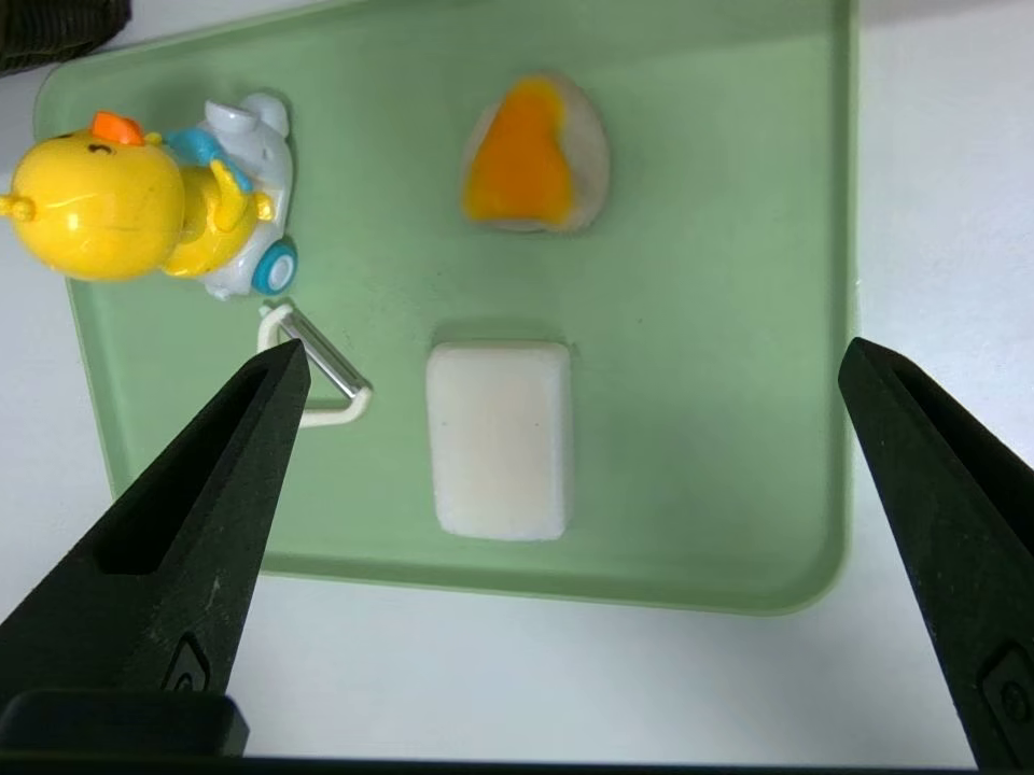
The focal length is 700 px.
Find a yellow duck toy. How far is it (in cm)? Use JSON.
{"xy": [121, 208], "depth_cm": 23.7}
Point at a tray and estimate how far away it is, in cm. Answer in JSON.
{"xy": [690, 297], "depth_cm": 28.3}
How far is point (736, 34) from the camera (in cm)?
25.8
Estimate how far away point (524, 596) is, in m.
0.33
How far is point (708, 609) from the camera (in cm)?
30.7
